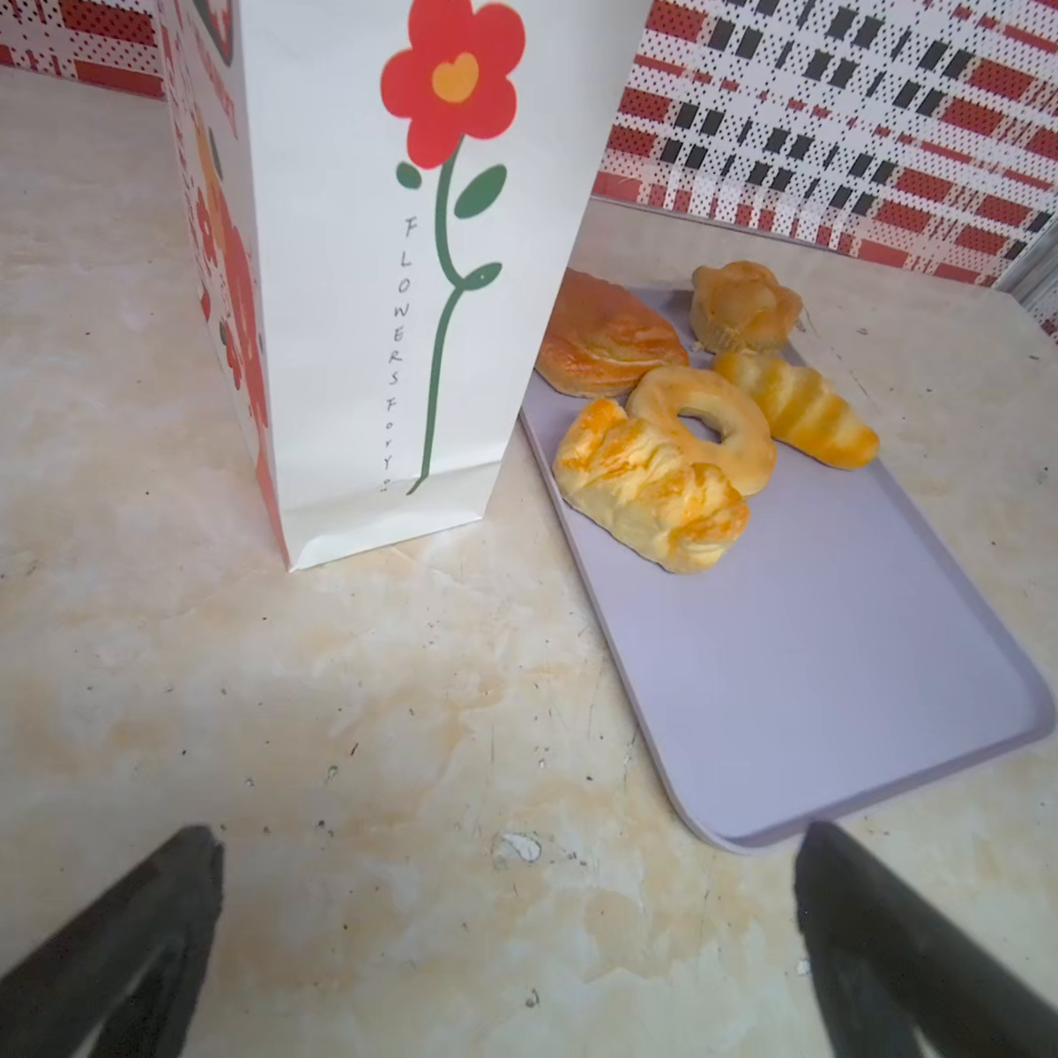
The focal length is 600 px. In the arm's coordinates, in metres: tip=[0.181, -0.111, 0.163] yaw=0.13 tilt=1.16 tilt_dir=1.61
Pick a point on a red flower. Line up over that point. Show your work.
Red flower: pixel (454, 78)
Going straight down, the gripper lands at: (410, 962)
Gap right in the image ≈ -0.023 m (measured in the arm's xy plane; from this camera angle, the point appears right of the landing spot)
Gap up in the image ≈ 0.158 m
Image right, in the arm's axes = (cos(yaw), sin(yaw)) = (cos(0.13), sin(0.13)) = (0.992, 0.130)
Image up, in the arm's axes = (-sin(yaw), cos(yaw)) = (-0.130, 0.992)
Move = gap right × image right + gap up × image up = -0.023 × (0.992, 0.130) + 0.158 × (-0.130, 0.992) = (-0.043, 0.154) m
New position = tip + move = (0.181, -0.111) + (-0.043, 0.154) = (0.138, 0.043) m
Length of the move = √((-0.043)² + 0.154²) = 0.160 m
Lined up before the move (within 0.02 m)? 0.160 ≥ 0.02, so no
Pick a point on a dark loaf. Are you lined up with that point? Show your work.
Dark loaf: pixel (607, 338)
Going straight down, the gripper lands at: (410, 962)
Gap right in the image ≈ 0.096 m
Gap up in the image ≈ 0.315 m
Image right, in the arm's axes = (cos(yaw), sin(yaw)) = (cos(0.13), sin(0.13)) = (0.992, 0.130)
Image up, in the arm's axes = (-sin(yaw), cos(yaw)) = (-0.130, 0.992)
Move = gap right × image right + gap up × image up = 0.096 × (0.992, 0.130) + 0.315 × (-0.130, 0.992) = (0.054, 0.325) m
New position = tip + move = (0.181, -0.111) + (0.054, 0.325) = (0.235, 0.214) m
Length of the move = √(0.054² + 0.325²) = 0.329 m
Lined up (within 0.02 m)? 0.329 ≥ 0.02, so no
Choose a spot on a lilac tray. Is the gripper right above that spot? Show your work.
Lilac tray: pixel (793, 659)
Going straight down, the gripper lands at: (410, 962)
Gap right in the image ≈ 0.200 m
Gap up in the image ≈ 0.131 m
Image right, in the arm's axes = (cos(yaw), sin(yaw)) = (cos(0.13), sin(0.13)) = (0.992, 0.130)
Image up, in the arm's axes = (-sin(yaw), cos(yaw)) = (-0.130, 0.992)
Move = gap right × image right + gap up × image up = 0.200 × (0.992, 0.130) + 0.131 × (-0.130, 0.992) = (0.181, 0.156) m
New position = tip + move = (0.181, -0.111) + (0.181, 0.156) = (0.362, 0.045) m
Length of the move = √(0.181² + 0.156²) = 0.239 m
Lined up (within 0.02 m)? 0.239 ≥ 0.02, so no
